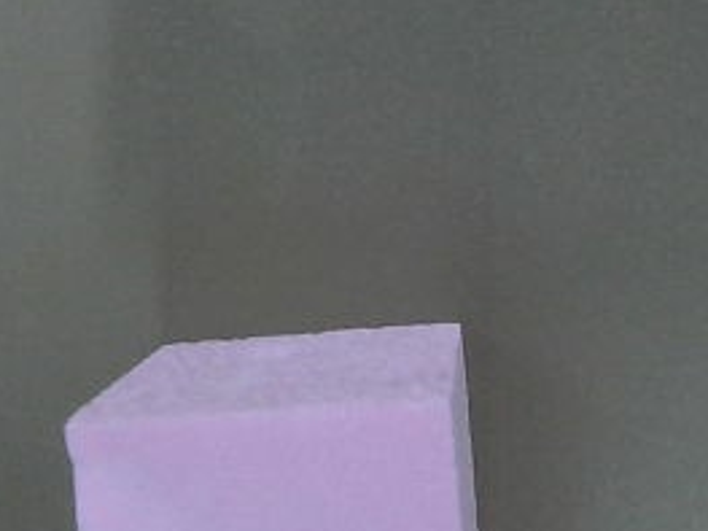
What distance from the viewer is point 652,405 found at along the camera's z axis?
249mm

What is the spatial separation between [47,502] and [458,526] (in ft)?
0.365

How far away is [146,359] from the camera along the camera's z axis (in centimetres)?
24.4

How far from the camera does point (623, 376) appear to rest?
0.248 m

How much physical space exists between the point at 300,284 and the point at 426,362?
46 millimetres

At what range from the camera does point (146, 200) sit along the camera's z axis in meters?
0.253

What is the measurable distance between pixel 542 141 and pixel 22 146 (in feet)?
0.345

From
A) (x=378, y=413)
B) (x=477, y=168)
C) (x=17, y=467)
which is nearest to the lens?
(x=378, y=413)

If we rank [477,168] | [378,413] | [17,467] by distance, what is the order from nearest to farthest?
[378,413] < [477,168] < [17,467]

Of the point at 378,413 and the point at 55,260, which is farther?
the point at 55,260

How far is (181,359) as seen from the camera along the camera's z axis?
0.785 feet

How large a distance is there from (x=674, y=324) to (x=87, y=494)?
0.388ft

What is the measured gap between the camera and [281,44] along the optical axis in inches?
9.67

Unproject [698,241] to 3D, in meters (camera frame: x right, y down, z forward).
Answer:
(0.068, -0.005, 0.242)

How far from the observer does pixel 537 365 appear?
0.820 feet

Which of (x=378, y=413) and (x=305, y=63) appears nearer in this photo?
(x=378, y=413)

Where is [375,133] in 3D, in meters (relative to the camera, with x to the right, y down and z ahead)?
(0.004, -0.026, 0.246)

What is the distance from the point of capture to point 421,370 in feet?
0.683

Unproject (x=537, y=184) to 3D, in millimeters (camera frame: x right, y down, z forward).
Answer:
(36, -16, 244)

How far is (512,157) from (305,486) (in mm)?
86

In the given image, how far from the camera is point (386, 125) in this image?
0.246m

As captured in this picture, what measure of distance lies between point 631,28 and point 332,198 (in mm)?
68
